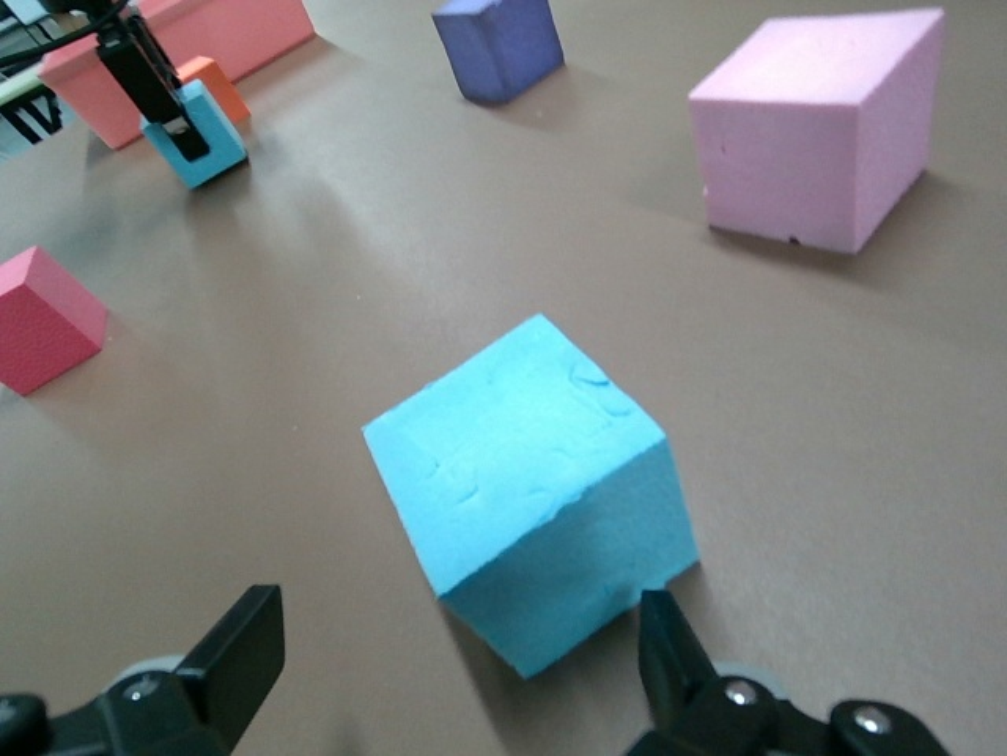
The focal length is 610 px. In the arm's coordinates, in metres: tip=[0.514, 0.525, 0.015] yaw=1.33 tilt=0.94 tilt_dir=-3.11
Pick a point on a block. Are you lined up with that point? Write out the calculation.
Block: pixel (527, 489)
Where the gripper would land if it went straight down: (467, 602)
Error right in the picture ≈ 0.029 m
Error up in the picture ≈ 0.007 m
Picture right, in the arm's axes = (cos(yaw), sin(yaw)) = (cos(1.33), sin(1.33)) = (0.238, 0.971)
Picture up, in the arm's axes = (-sin(yaw), cos(yaw)) = (-0.971, 0.238)
Move = error right × picture right + error up × picture up = 0.029 × (0.238, 0.971) + 0.007 × (-0.971, 0.238) = (0.000, 0.030) m
Target = tip + move = (0.514, 0.525) + (0.000, 0.030) = (0.514, 0.555) m
Distance to move = √(0.000² + 0.030²) = 0.030 m
Lined up (within 0.02 m)? 0.030 ≥ 0.02, so no
